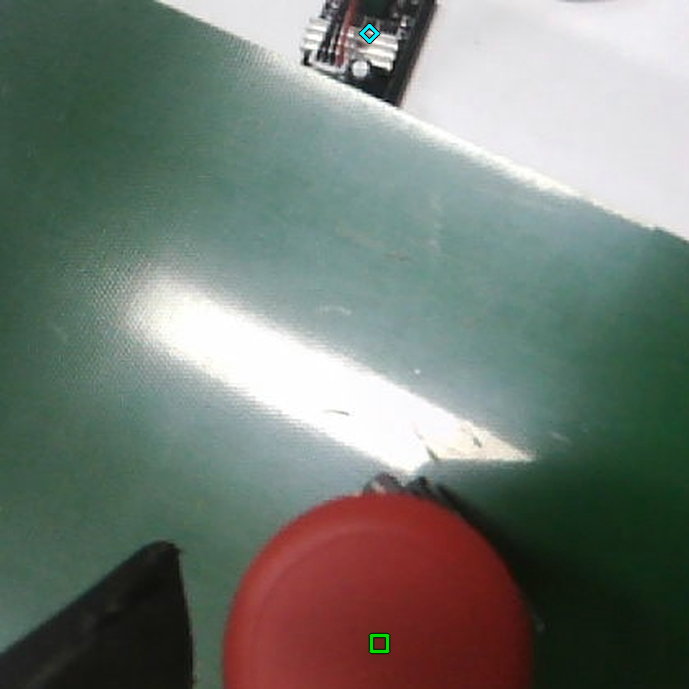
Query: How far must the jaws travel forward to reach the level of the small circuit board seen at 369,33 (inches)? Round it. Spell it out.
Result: Seven inches
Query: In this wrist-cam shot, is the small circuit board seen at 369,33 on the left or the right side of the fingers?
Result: Left
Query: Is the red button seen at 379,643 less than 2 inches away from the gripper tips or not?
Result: Yes
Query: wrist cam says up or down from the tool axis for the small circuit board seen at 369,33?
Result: Up
